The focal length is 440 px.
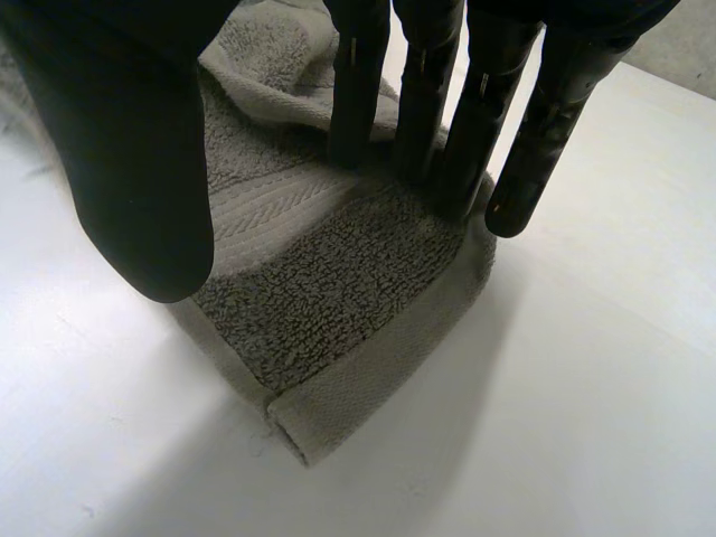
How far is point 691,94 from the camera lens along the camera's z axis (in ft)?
1.840

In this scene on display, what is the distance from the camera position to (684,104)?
54.1cm

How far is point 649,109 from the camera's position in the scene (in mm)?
516

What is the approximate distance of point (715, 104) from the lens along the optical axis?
557mm

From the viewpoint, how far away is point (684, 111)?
0.530 m

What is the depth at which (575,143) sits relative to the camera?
442mm

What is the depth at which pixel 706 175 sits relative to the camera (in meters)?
0.453

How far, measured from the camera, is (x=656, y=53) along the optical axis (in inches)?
22.62

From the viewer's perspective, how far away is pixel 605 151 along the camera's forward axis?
1.458 feet

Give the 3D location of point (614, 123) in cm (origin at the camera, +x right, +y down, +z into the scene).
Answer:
(28.7, -15.6, 48.1)
